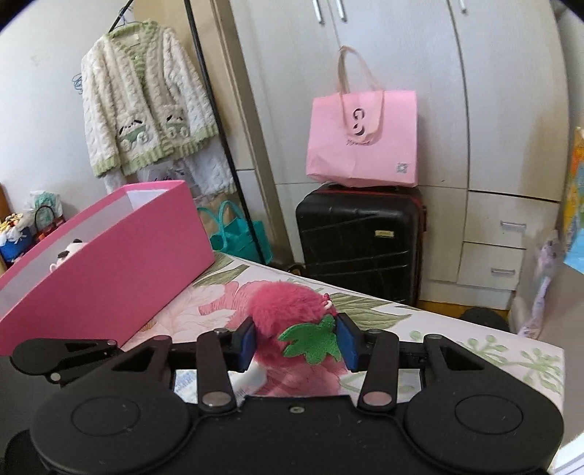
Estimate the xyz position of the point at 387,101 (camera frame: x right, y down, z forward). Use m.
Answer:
(0.236, -0.408, 0.595)

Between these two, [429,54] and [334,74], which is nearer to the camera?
[429,54]

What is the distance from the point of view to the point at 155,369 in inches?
2.69

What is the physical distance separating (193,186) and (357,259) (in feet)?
3.609

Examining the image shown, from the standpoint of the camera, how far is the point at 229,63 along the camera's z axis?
90.2 centimetres

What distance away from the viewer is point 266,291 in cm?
14.0

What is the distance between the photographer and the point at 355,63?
0.629 metres

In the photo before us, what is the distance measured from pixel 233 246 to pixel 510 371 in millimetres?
967

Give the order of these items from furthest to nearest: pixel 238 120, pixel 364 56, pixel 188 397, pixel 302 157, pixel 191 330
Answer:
1. pixel 238 120
2. pixel 302 157
3. pixel 364 56
4. pixel 191 330
5. pixel 188 397

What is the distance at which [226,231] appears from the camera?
45.41 inches

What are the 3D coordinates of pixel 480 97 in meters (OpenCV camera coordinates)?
(0.502, -0.440, 0.514)

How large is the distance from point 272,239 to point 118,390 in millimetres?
1210

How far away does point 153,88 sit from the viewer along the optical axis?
81.2 centimetres

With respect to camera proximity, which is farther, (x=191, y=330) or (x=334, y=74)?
(x=334, y=74)

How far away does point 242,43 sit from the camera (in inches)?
28.42

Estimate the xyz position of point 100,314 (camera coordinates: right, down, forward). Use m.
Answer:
(-0.187, 0.053, 0.208)

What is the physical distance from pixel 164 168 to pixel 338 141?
1014mm

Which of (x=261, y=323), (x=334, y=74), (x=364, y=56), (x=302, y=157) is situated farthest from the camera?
(x=302, y=157)

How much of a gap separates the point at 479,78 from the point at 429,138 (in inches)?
9.93

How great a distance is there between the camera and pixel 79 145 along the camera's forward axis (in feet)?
3.471

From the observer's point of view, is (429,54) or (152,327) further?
(429,54)

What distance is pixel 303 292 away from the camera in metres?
0.138
